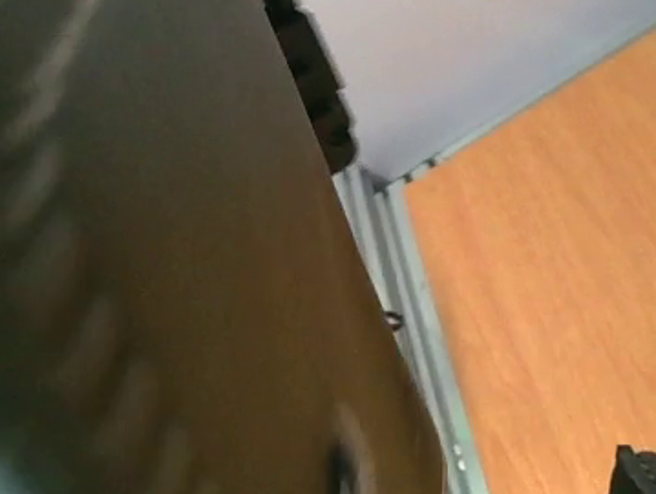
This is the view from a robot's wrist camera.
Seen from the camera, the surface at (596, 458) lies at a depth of 45.3 cm.
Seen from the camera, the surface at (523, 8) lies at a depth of 67.7 cm.
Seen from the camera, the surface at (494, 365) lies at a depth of 54.1 cm.
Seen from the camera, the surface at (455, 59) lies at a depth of 71.0 cm.
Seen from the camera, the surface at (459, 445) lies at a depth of 52.4 cm.
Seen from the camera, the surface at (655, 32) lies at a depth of 61.8 cm.
